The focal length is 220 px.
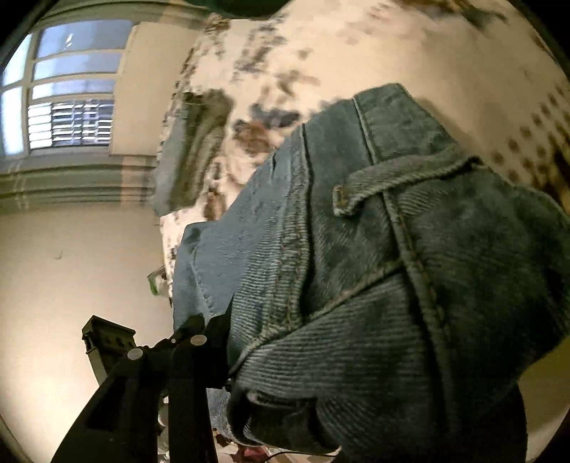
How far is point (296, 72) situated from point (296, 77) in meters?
0.016

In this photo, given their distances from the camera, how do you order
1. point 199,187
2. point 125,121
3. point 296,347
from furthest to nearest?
point 125,121 → point 199,187 → point 296,347

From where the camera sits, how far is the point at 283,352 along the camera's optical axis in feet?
0.201

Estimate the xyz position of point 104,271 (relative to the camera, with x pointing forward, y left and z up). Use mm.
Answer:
(1550, 1710, -293)

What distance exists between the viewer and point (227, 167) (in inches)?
19.30

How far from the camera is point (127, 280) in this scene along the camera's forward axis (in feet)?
5.474

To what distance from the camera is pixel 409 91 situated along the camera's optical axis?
0.557ft

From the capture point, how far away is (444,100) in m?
0.142

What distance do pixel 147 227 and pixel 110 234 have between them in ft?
1.449

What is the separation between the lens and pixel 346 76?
232 mm

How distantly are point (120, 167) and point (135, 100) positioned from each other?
25.45 inches

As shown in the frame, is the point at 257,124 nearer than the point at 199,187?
Yes

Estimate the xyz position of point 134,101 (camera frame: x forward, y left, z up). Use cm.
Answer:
(117.0, 118.6, 111.2)

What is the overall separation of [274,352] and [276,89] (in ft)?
1.429

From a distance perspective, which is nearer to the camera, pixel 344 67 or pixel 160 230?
pixel 344 67

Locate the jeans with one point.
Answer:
(392, 267)

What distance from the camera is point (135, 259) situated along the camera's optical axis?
5.902ft

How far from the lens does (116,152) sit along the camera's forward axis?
1.482 meters
